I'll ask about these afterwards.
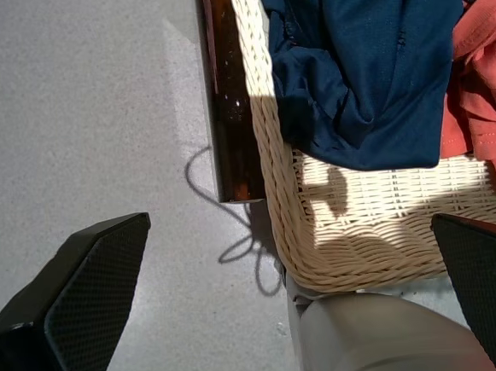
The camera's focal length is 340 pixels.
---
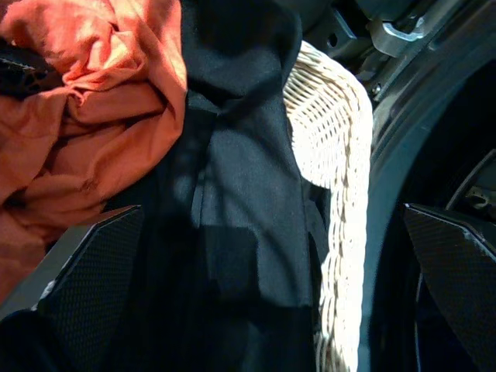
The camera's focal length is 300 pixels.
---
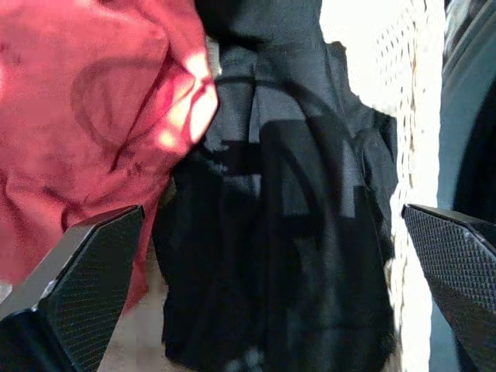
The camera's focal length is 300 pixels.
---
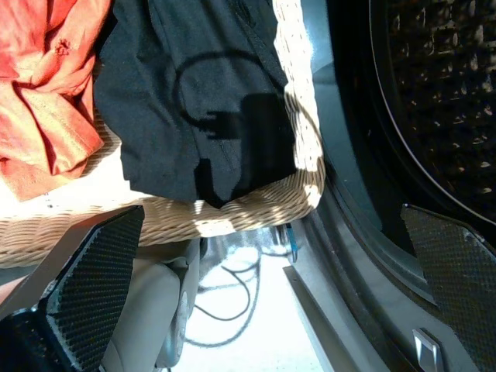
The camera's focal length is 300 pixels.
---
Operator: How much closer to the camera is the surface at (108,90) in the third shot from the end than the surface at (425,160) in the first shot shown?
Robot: 9.9 cm
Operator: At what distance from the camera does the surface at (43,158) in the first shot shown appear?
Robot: approximately 63.6 cm
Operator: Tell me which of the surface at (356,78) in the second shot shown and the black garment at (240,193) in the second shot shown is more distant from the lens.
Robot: the surface at (356,78) in the second shot shown
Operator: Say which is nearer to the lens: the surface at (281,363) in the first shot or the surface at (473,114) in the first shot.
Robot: the surface at (473,114) in the first shot
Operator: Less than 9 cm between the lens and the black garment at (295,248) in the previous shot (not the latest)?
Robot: no
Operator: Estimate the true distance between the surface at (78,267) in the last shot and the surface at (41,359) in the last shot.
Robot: approximately 1.8 cm
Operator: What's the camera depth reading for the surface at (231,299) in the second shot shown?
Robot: approximately 16.6 cm
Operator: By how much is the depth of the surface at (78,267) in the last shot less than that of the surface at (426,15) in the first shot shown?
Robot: 14.5 cm
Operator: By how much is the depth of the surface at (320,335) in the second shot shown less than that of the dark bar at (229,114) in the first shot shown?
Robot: 8.1 cm
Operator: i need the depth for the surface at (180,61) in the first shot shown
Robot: approximately 61.0 cm
